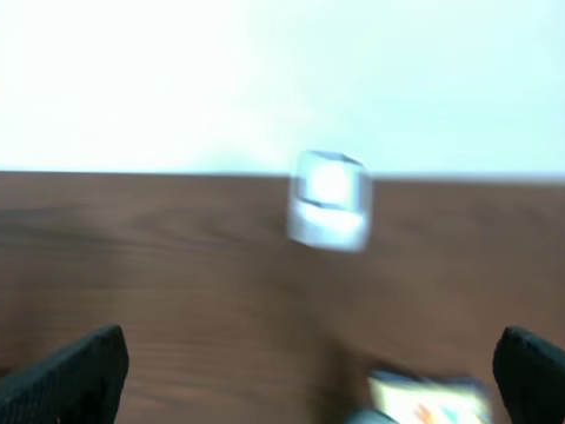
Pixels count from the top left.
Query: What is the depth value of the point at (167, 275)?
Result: 20.4 in
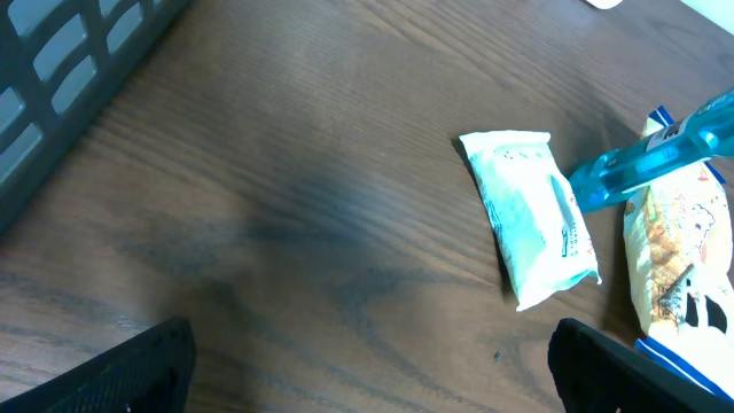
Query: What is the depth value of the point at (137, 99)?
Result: 7.7 in
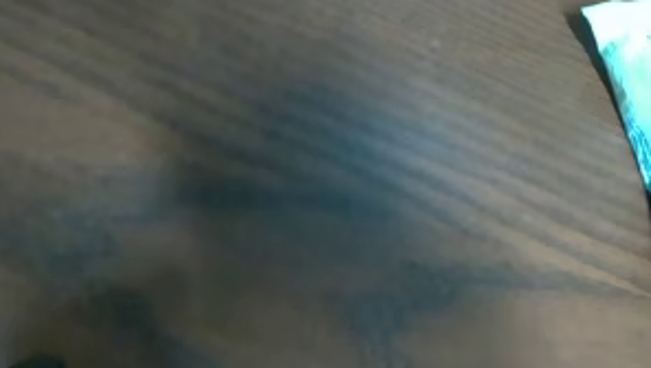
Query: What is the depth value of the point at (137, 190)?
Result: 7.9 in
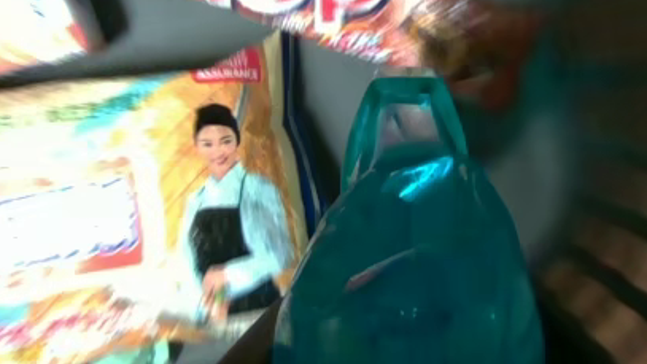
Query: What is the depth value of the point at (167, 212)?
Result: 8.0 in
